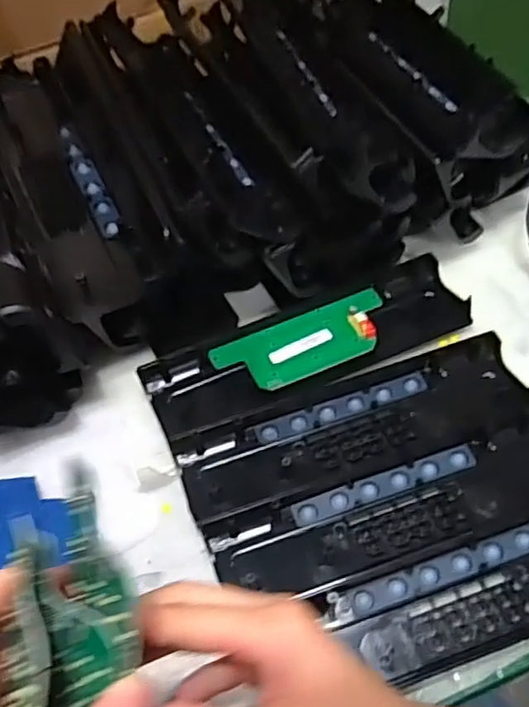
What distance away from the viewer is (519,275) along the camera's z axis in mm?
526

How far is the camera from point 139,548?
1.292 ft

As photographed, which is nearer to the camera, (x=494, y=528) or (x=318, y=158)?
(x=494, y=528)

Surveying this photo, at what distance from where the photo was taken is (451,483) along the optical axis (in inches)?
15.86

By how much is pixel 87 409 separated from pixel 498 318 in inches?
12.70

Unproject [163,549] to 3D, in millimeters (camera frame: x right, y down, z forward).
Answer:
(-66, 130, 391)

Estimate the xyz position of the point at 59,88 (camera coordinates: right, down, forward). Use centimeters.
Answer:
(-16.0, -19.6, 56.1)

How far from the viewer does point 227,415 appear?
17.63 inches

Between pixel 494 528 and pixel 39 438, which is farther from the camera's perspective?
pixel 39 438

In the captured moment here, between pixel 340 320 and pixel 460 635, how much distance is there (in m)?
0.249

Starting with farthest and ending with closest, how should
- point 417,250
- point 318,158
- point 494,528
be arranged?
point 417,250 > point 318,158 > point 494,528

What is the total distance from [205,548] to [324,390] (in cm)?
14.5

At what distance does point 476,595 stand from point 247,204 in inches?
11.85

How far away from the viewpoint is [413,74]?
559 millimetres

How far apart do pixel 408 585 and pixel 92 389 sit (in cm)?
27.5

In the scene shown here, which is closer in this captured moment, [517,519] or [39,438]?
[517,519]

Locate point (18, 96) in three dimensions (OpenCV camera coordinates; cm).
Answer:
(-19.7, -19.5, 57.5)

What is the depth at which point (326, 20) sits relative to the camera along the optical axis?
59.6 centimetres

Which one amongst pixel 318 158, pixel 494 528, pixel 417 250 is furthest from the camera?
pixel 417 250

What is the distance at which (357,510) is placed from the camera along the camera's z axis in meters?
0.391

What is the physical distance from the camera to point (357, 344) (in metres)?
0.480

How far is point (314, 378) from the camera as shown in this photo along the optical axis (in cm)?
46.2

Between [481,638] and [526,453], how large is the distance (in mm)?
135
